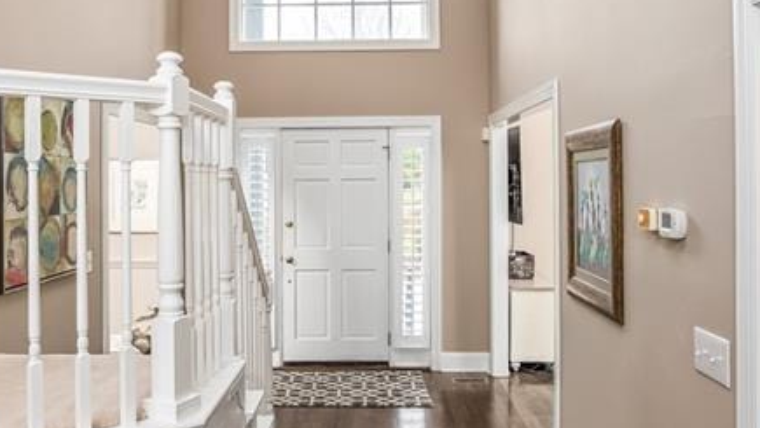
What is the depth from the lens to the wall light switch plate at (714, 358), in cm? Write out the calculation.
Edge pixels: (695, 327), (730, 389)
True size across the view ~ 19.2 cm
Apparent size = sqrt((730 - 695)**2 + (389 - 327)**2) = 71 px
Focal length ~ 850 px
Depth = focal length * true size / apparent size = 850 * 19.2 / 71 = 229.9 cm
